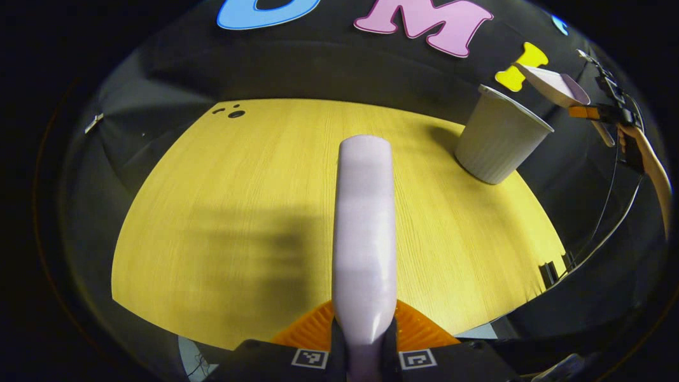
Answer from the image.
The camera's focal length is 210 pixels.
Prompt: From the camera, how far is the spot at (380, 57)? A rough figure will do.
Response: The camera is 44 centimetres from the spot at (380, 57).

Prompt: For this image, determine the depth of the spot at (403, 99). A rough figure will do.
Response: Close to 59 centimetres.

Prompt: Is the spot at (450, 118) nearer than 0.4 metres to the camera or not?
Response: Nope.

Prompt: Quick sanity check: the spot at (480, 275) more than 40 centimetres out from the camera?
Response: Nope.

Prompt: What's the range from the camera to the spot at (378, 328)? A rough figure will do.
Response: Estimated at 9 centimetres.

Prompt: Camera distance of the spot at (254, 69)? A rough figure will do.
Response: Depth: 49 centimetres.

